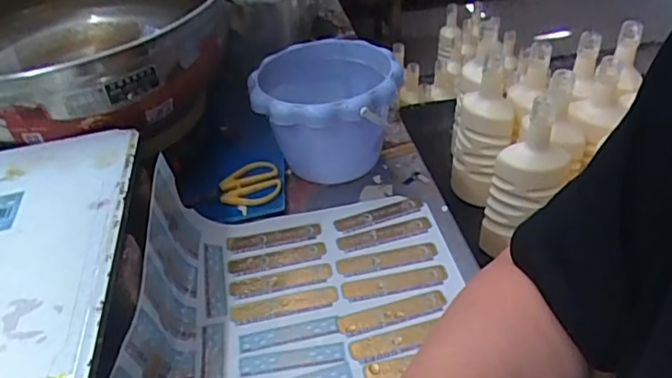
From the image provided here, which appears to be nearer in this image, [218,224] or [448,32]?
[218,224]

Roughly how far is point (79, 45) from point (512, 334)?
21.72 inches

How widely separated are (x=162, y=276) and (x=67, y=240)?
0.09m

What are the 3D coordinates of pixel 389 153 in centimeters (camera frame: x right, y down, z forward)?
(6.2, -4.1, 64.5)

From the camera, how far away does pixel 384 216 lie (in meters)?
0.56

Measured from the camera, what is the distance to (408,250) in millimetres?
521

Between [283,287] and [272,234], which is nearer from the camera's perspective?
[283,287]

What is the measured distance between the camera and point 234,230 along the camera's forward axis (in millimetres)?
559

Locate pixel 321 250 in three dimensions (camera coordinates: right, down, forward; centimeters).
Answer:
(-1.4, 5.8, 53.0)

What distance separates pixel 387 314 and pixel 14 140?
0.34m

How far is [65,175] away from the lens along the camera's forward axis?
0.43 m

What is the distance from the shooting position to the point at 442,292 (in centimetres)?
47.6

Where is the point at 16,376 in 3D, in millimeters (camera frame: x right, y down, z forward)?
(-171, 100, 298)

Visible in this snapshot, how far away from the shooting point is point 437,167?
3.624 feet

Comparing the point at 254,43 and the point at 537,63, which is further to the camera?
the point at 537,63

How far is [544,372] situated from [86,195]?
32.4 cm

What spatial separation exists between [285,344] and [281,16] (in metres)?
0.43

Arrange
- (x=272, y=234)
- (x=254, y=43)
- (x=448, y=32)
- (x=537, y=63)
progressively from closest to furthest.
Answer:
1. (x=272, y=234)
2. (x=254, y=43)
3. (x=537, y=63)
4. (x=448, y=32)

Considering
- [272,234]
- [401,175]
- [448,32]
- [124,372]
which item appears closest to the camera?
[124,372]

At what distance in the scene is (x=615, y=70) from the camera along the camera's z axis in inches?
31.71

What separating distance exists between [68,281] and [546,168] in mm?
606

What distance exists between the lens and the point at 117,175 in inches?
16.49

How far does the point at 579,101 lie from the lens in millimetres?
813
